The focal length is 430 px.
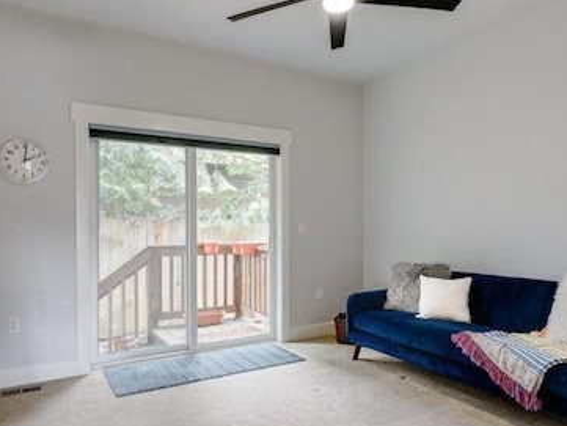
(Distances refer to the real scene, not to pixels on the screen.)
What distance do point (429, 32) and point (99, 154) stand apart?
2908mm

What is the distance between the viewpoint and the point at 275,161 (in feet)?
14.3

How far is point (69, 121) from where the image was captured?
332 cm

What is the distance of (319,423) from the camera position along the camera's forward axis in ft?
8.09

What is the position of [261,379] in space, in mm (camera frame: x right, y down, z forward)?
(-171, 1266, 3188)

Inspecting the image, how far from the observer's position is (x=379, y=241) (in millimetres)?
4612

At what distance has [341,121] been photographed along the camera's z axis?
4731 mm

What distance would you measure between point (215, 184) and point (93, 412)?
7.19ft

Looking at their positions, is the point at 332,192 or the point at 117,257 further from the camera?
the point at 332,192

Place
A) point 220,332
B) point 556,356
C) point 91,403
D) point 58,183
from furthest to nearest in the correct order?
point 220,332 → point 58,183 → point 91,403 → point 556,356

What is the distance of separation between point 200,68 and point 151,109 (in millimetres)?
616

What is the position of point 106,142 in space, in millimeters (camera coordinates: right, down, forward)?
(-1485, -583, 3564)

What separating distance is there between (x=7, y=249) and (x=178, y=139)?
5.29 ft

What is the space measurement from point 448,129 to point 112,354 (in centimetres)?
355

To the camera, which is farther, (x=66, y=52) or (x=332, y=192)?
(x=332, y=192)

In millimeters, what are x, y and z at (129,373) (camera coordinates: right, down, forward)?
(-1219, 1268, 3296)

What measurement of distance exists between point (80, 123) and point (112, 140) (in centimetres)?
29

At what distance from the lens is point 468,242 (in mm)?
3747

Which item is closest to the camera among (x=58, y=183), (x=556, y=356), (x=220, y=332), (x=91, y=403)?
(x=556, y=356)

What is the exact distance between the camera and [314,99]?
4564mm

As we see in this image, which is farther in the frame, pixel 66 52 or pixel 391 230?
pixel 391 230

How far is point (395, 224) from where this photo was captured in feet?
14.6

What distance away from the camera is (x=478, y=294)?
3.30 metres
